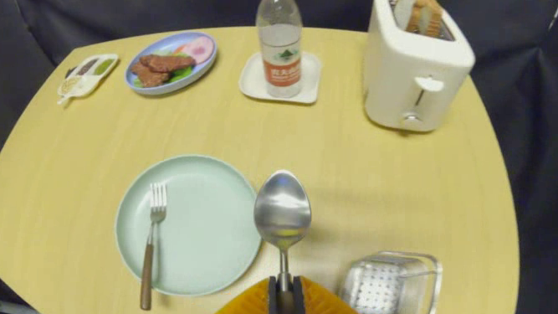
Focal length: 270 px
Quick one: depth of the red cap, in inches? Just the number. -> not found
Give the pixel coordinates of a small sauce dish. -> <87, 75>
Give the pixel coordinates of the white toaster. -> <414, 67>
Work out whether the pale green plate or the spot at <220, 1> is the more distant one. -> spot at <220, 1>
